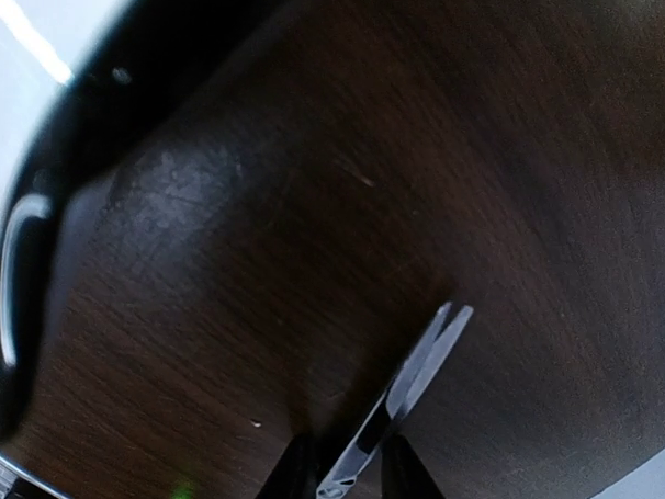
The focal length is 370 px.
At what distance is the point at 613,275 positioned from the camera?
0.221 feet

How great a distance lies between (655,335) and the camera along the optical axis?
80 millimetres

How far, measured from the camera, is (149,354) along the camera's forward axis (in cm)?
7.3

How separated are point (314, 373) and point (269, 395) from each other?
0.01m

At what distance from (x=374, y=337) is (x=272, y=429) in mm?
40

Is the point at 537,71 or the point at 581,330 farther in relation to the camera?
the point at 581,330

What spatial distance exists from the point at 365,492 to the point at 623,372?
94 millimetres

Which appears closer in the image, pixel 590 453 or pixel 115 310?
pixel 115 310

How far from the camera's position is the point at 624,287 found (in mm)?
69

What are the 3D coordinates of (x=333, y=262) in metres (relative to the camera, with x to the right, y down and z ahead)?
(0.000, 0.002, 0.063)

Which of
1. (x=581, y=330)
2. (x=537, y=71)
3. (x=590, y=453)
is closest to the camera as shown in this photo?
(x=537, y=71)

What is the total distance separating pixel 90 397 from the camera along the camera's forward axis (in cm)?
8.2

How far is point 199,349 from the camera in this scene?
0.07 metres

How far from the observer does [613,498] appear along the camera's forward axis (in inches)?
6.09

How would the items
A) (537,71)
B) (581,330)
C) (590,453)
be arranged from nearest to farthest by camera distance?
(537,71)
(581,330)
(590,453)

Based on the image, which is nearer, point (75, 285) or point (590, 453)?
point (75, 285)

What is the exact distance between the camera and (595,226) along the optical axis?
0.199ft

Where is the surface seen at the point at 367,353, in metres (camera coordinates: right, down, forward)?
(0.007, 0.021, 0.073)

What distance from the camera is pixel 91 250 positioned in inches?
2.33

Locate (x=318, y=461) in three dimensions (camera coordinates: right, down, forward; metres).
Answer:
(-0.004, 0.057, 0.090)

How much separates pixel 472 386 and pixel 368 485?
0.06 metres

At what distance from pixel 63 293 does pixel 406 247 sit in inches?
2.74
